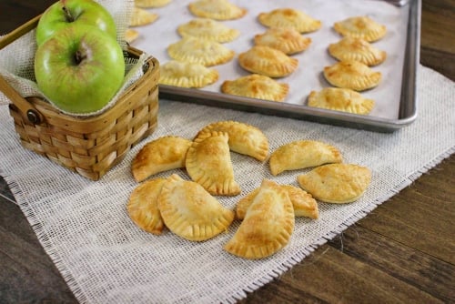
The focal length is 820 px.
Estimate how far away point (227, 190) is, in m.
0.80
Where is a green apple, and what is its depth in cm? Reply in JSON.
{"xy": [79, 68], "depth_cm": 74.9}
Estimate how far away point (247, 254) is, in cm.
73.3
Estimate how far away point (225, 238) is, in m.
0.76
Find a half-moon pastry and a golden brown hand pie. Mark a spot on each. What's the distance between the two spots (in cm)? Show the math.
Half-moon pastry: at (264, 224), depth ≈ 73.8 cm
Golden brown hand pie: at (295, 197), depth ≈ 77.5 cm
Gap across the image ≈ 3.8 cm
Depth gap = 77.5 - 73.8 = 3.7 cm
Distance = √(gap across the image² + depth gap²) = √(3.8² + 3.7²) = 5.3 cm
